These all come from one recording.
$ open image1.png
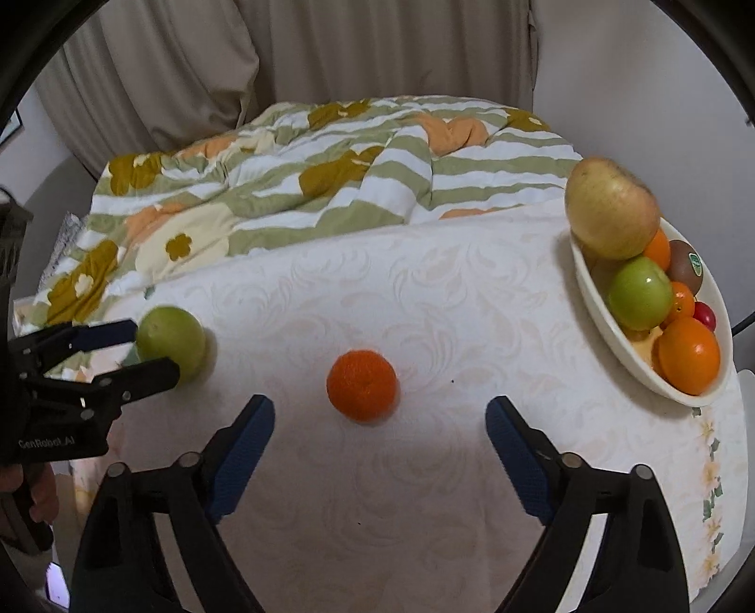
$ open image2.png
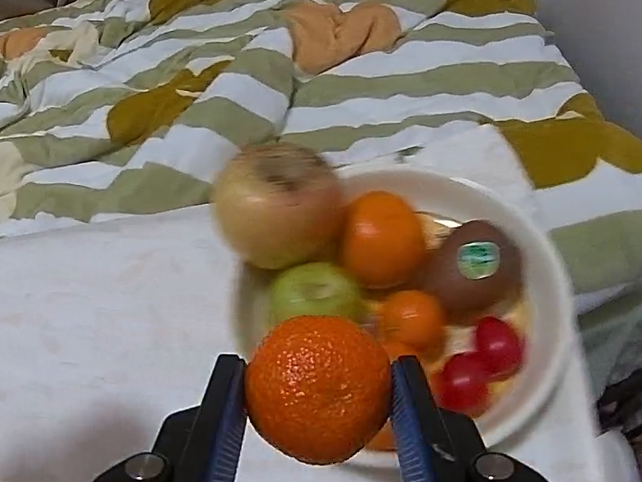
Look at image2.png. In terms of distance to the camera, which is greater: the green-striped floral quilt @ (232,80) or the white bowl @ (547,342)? That's the green-striped floral quilt.
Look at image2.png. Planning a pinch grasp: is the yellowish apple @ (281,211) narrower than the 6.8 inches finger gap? Yep
